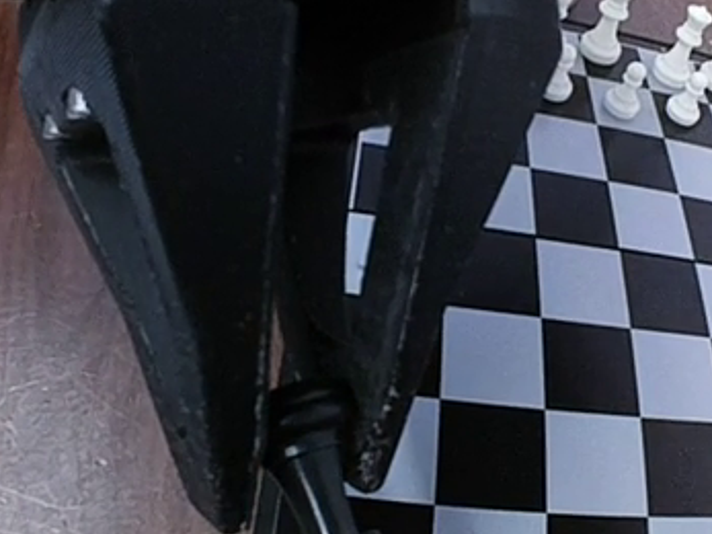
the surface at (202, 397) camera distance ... 8.5 cm
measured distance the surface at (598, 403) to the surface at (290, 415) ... 13.2 cm
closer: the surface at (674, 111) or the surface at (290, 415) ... The surface at (290, 415)
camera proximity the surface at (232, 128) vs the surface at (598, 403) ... The surface at (232, 128)
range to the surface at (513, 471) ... 18.5 cm
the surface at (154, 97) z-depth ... 6.4 cm
